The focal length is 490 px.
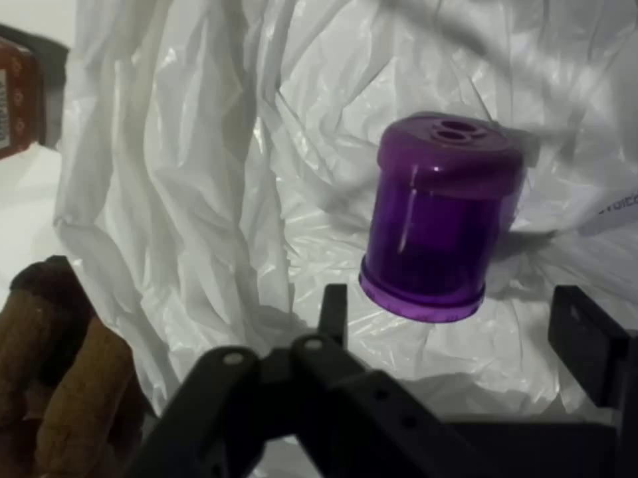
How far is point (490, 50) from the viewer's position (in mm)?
153

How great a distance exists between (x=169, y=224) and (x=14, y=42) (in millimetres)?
94

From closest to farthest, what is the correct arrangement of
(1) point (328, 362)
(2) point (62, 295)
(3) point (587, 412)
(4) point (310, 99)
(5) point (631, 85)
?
(1) point (328, 362)
(5) point (631, 85)
(4) point (310, 99)
(3) point (587, 412)
(2) point (62, 295)

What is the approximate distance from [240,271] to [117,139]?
6.8cm

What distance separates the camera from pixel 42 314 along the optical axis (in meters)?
0.228

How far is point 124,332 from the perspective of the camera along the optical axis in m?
0.207

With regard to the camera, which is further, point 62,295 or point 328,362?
point 62,295

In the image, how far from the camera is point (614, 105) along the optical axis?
0.489 feet

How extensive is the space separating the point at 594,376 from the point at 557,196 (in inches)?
2.63

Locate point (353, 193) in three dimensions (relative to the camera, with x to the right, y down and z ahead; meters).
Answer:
(0.014, -0.018, 0.190)

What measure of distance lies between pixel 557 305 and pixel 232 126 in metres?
0.124

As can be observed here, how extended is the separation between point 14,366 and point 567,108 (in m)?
0.243

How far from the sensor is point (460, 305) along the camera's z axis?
0.158m

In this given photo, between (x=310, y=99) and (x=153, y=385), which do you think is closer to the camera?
(x=310, y=99)

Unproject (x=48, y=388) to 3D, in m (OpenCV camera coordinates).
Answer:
(-0.122, 0.068, 0.232)

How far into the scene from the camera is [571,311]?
14.2cm

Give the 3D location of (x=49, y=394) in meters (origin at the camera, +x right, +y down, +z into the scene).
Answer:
(-0.121, 0.070, 0.232)

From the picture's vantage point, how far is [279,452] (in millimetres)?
186

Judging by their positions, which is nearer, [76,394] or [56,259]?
[76,394]

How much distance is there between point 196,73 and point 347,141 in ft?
0.182

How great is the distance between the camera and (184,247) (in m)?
0.200

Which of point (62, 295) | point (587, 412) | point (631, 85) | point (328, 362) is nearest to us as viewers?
point (328, 362)

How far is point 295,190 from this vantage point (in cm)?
19.7
